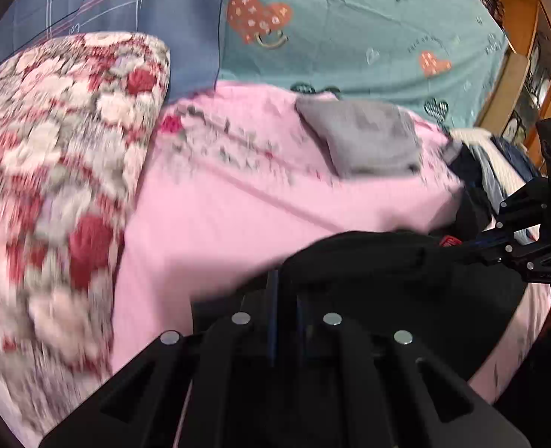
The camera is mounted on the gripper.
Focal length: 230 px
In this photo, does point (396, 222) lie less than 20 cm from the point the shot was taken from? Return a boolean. False
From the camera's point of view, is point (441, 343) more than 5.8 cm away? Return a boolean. True
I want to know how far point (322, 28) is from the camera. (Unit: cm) 41.7 cm.
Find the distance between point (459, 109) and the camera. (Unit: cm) 67.5 cm.
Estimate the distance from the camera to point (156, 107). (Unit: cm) 32.3 cm.
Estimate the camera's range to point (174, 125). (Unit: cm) 38.2 cm.
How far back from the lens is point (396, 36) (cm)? 43.3 cm.
